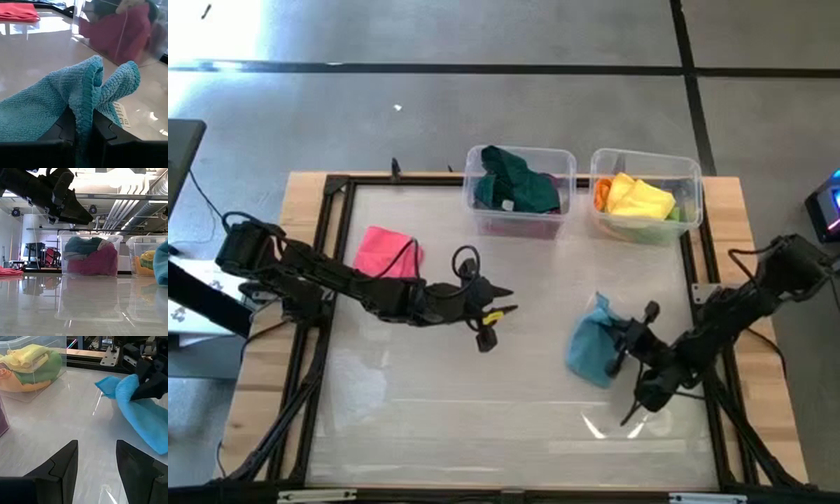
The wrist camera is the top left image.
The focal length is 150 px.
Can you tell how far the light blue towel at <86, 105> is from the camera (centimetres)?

Around 8.6 centimetres.

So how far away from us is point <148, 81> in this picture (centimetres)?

Around 32.9 centimetres.

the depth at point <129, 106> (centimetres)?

Around 24.4 centimetres.

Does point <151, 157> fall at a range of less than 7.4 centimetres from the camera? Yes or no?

Yes.

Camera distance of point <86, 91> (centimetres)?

Around 8.8 centimetres.

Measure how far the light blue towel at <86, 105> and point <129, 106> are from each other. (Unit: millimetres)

Around 174 millimetres.

